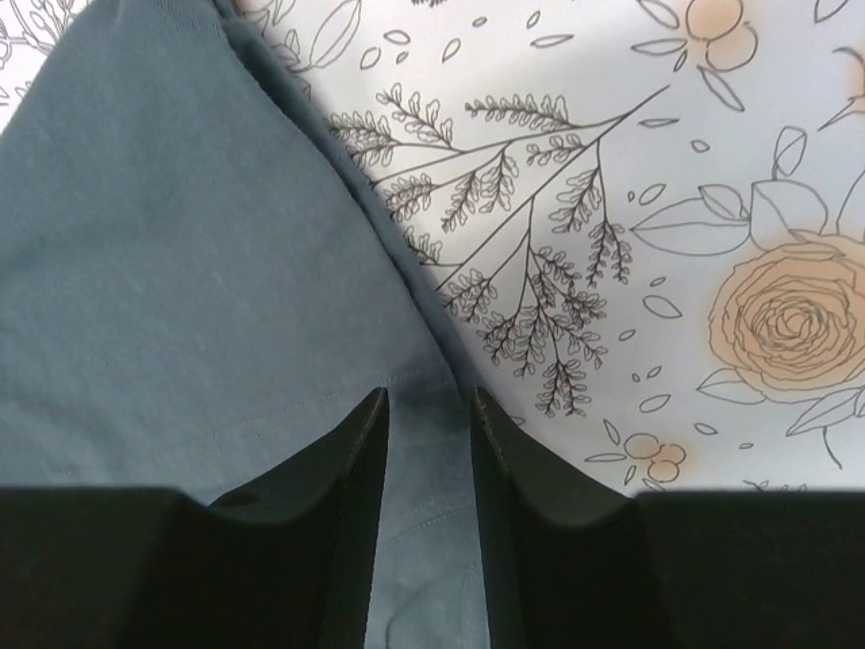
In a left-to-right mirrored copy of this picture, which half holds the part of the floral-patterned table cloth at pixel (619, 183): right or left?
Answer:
left
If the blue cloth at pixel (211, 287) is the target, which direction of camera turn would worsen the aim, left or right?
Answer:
right
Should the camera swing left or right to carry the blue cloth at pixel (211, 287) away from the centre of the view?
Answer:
right
